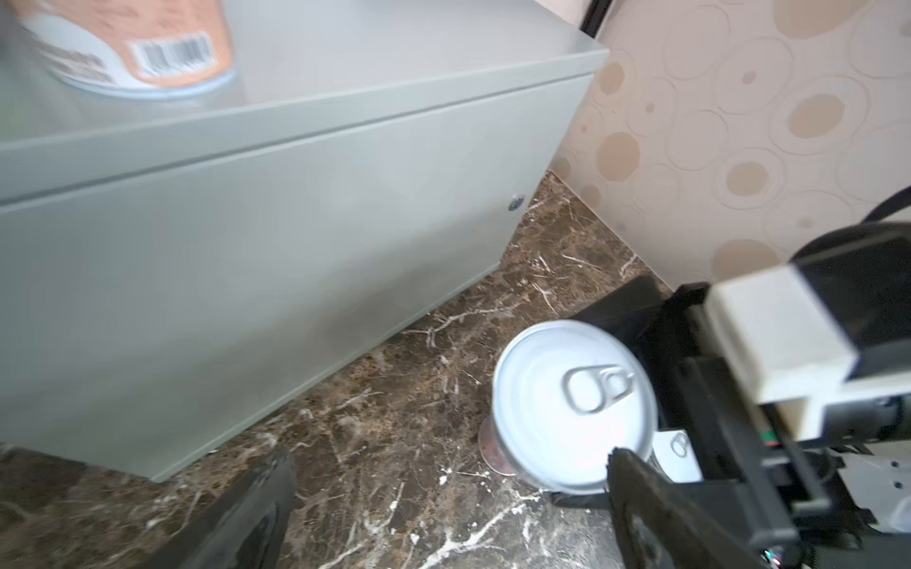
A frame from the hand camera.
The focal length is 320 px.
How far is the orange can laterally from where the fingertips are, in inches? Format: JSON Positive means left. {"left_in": 5.0}
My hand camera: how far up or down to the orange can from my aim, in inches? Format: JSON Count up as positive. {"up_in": 4.3}
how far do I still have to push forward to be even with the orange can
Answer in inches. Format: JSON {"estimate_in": 3.5}
